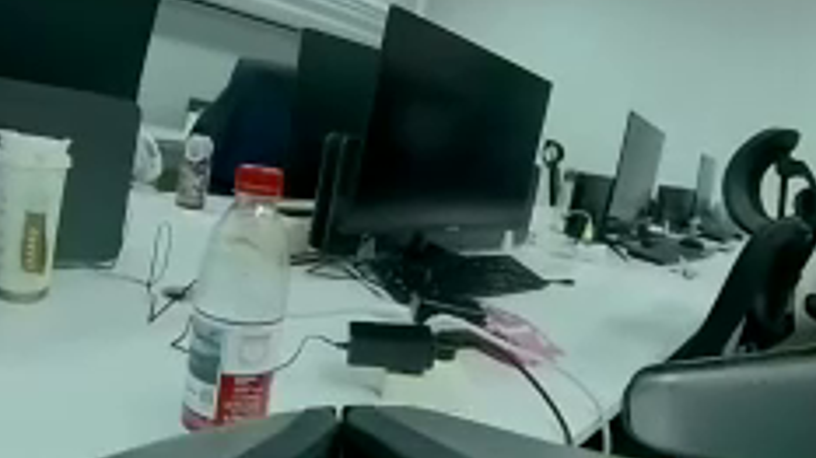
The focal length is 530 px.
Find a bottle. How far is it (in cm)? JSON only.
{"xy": [243, 270], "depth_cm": 33.9}
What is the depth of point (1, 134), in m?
0.545
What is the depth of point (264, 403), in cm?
35.4
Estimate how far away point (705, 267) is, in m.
1.675
